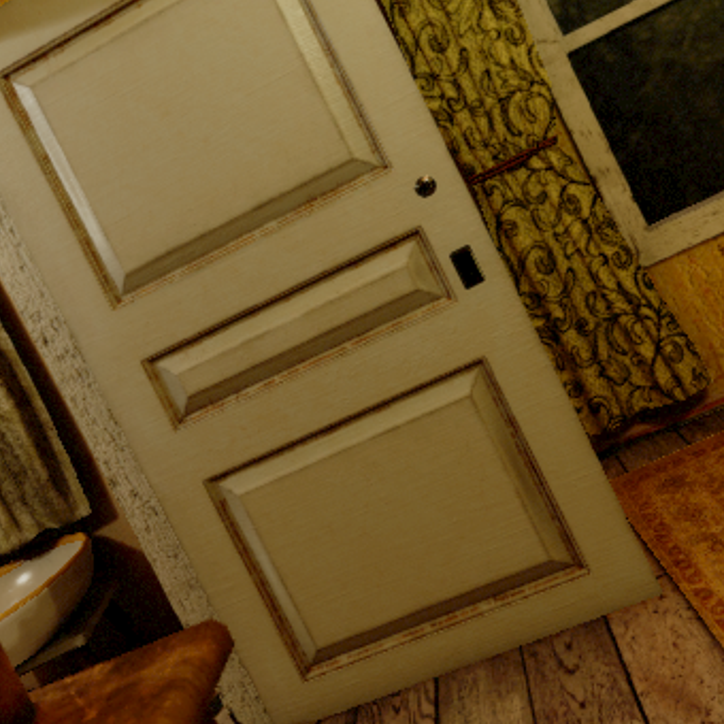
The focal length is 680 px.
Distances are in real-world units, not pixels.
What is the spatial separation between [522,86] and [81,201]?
1.47 m

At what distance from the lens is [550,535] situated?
1862 mm

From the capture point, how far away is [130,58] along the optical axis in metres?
1.62

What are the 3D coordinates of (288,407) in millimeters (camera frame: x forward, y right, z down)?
(1829, -196, 107)

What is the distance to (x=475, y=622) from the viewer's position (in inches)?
76.2

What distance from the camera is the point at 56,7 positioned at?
63.0 inches

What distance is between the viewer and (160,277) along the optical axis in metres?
1.79

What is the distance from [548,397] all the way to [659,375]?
903mm

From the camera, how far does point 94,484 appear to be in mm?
2927

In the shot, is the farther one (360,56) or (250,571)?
(250,571)

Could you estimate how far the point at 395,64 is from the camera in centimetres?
157

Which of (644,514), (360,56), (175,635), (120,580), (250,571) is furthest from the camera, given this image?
(120,580)

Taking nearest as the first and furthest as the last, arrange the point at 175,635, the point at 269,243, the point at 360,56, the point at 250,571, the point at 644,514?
1. the point at 175,635
2. the point at 360,56
3. the point at 269,243
4. the point at 250,571
5. the point at 644,514

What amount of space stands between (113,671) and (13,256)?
1480mm

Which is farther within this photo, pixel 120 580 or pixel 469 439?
pixel 120 580

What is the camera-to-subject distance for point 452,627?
6.39ft

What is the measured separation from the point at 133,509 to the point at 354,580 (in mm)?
645

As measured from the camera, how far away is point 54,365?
1.90 metres

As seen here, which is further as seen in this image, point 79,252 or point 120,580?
point 120,580

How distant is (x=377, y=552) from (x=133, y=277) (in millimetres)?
975

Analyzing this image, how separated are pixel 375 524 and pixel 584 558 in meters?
0.54

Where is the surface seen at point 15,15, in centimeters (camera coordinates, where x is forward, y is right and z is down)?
(162, -90, -89)

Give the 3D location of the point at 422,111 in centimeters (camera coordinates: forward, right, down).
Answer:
(159, 15, -61)
